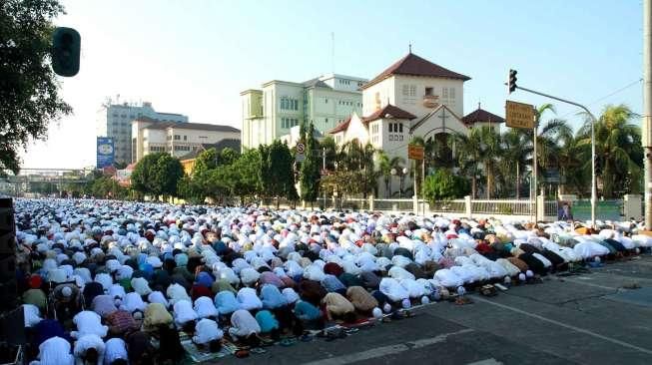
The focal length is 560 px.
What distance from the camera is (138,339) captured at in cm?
998

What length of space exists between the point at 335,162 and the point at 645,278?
3608cm

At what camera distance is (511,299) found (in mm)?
14469

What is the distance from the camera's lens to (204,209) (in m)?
48.1

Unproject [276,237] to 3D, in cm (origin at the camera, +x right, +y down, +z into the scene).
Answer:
(-217, 241, 2428)

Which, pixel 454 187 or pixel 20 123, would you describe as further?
pixel 454 187

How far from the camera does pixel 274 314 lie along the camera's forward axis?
481 inches

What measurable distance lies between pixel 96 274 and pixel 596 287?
46.8 ft

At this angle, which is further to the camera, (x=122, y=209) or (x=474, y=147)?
(x=122, y=209)

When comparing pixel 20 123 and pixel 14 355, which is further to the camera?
pixel 20 123

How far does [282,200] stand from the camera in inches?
2451

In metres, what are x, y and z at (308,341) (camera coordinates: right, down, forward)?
(-0.37, 3.25, 11.40)

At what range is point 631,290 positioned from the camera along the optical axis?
15117mm

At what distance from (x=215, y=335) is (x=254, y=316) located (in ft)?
4.94

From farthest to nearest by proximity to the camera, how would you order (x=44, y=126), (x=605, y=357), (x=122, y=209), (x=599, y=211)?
(x=122, y=209) → (x=599, y=211) → (x=44, y=126) → (x=605, y=357)

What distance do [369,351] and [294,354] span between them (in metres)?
1.43

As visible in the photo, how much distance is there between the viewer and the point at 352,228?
27516mm

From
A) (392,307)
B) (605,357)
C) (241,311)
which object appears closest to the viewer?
(605,357)

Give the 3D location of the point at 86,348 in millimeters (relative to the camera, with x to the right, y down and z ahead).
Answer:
(-4115, 2855, 9602)

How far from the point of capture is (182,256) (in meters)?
19.2

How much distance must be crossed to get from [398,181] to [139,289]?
40023 millimetres

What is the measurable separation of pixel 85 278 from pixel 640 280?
52.7 feet

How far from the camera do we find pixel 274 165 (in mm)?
54875
